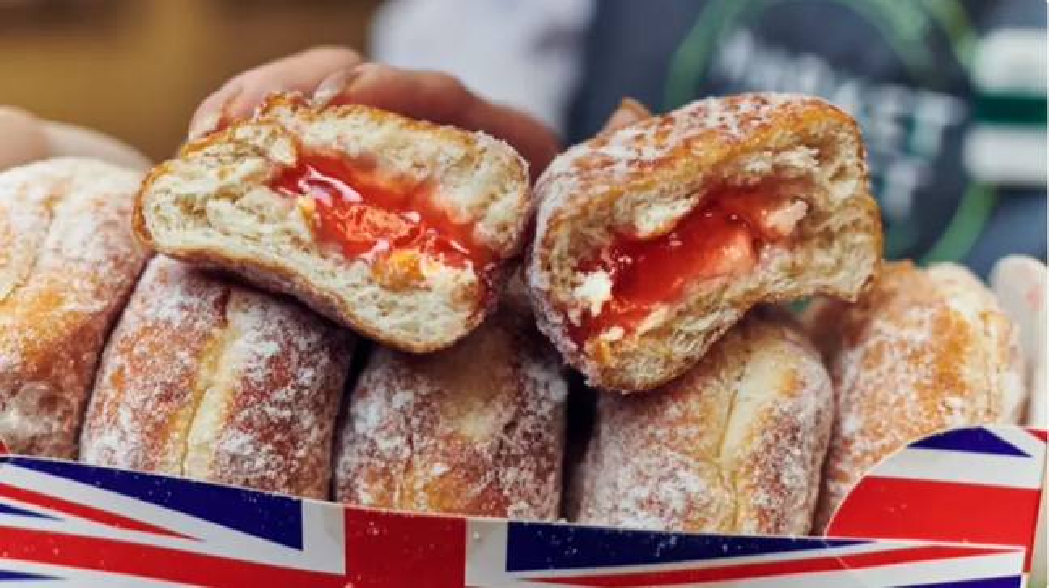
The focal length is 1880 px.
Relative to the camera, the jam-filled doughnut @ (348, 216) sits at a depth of 42 cm.
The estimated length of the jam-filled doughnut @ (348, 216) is 8 cm.
